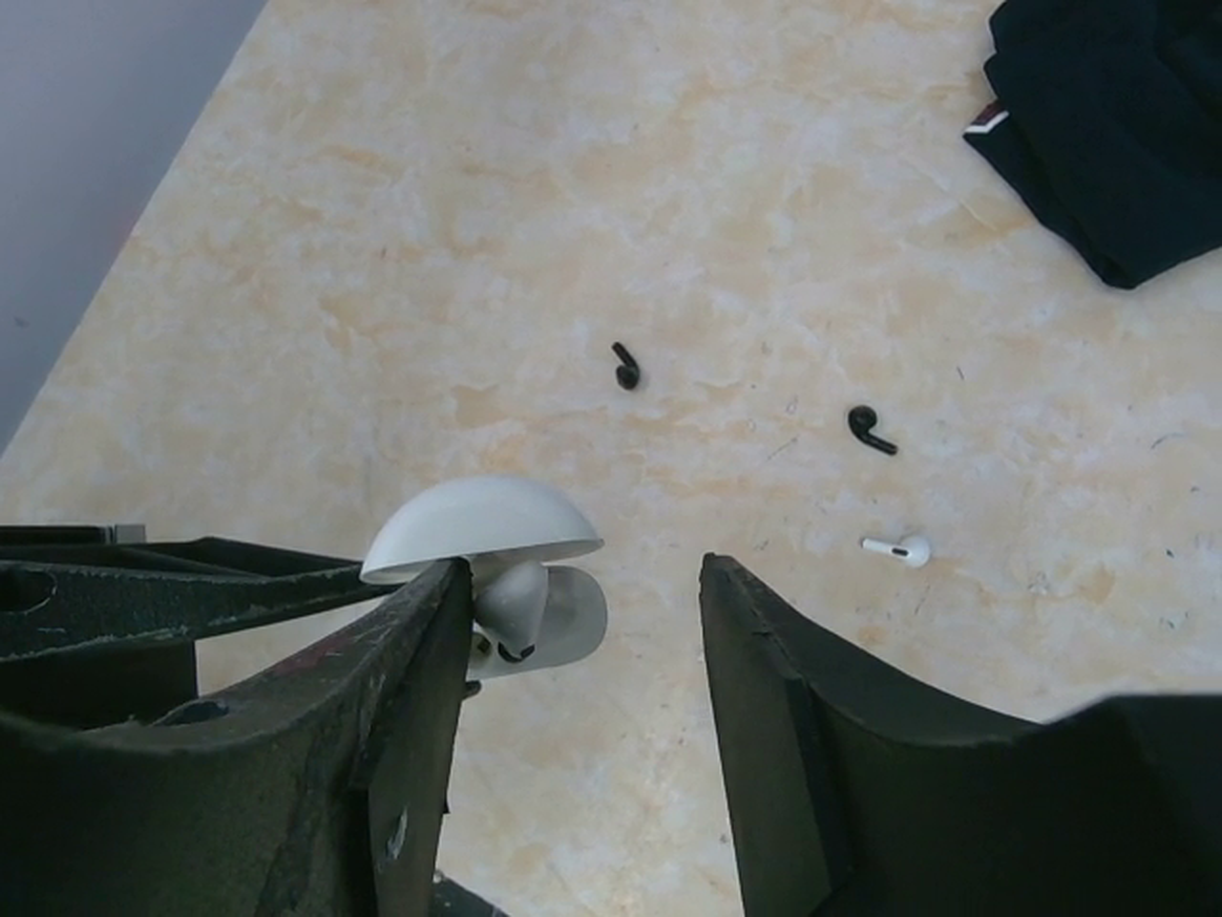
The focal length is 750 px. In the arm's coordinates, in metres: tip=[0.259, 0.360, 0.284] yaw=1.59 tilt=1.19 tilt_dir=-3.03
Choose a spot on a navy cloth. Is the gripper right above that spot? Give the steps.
Navy cloth: pixel (1110, 85)
Going straight down, the gripper lands at: (592, 566)
Offset right in the image ~ 0.223 m
Offset up in the image ~ 0.277 m
Image right, in the arm's axes = (cos(yaw), sin(yaw)) = (cos(1.59), sin(1.59)) = (-0.019, 1.000)
Image up, in the arm's axes = (-sin(yaw), cos(yaw)) = (-1.000, -0.019)
Move = offset right * image right + offset up * image up = 0.223 * (-0.019, 1.000) + 0.277 * (-1.000, -0.019) = (-0.281, 0.218) m
Target = tip + move = (0.259, 0.360) + (-0.281, 0.218) = (-0.022, 0.578) m
Length of the move = sqrt((-0.281)**2 + 0.218**2) = 0.356 m
Lined up (within 0.02 m)? 0.356 >= 0.02, so no
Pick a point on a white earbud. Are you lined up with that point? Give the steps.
White earbud: pixel (913, 549)
Going straight down, the gripper lands at: (592, 566)
Offset right in the image ~ 0.109 m
Offset up in the image ~ 0.049 m
Image right, in the arm's axes = (cos(yaw), sin(yaw)) = (cos(1.59), sin(1.59)) = (-0.019, 1.000)
Image up, in the arm's axes = (-sin(yaw), cos(yaw)) = (-1.000, -0.019)
Move = offset right * image right + offset up * image up = 0.109 * (-0.019, 1.000) + 0.049 * (-1.000, -0.019) = (-0.051, 0.108) m
Target = tip + move = (0.259, 0.360) + (-0.051, 0.108) = (0.208, 0.468) m
Length of the move = sqrt((-0.051)**2 + 0.108**2) = 0.119 m
Lined up (within 0.02 m)? 0.119 >= 0.02, so no
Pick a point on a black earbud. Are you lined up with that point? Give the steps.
Black earbud: pixel (863, 419)
Going straight down, the gripper lands at: (592, 566)
Offset right in the image ~ 0.090 m
Offset up in the image ~ 0.120 m
Image right, in the arm's axes = (cos(yaw), sin(yaw)) = (cos(1.59), sin(1.59)) = (-0.019, 1.000)
Image up, in the arm's axes = (-sin(yaw), cos(yaw)) = (-1.000, -0.019)
Move = offset right * image right + offset up * image up = 0.090 * (-0.019, 1.000) + 0.120 * (-1.000, -0.019) = (-0.122, 0.088) m
Target = tip + move = (0.259, 0.360) + (-0.122, 0.088) = (0.137, 0.448) m
Length of the move = sqrt((-0.122)**2 + 0.088**2) = 0.150 m
Lined up (within 0.02 m)? 0.150 >= 0.02, so no
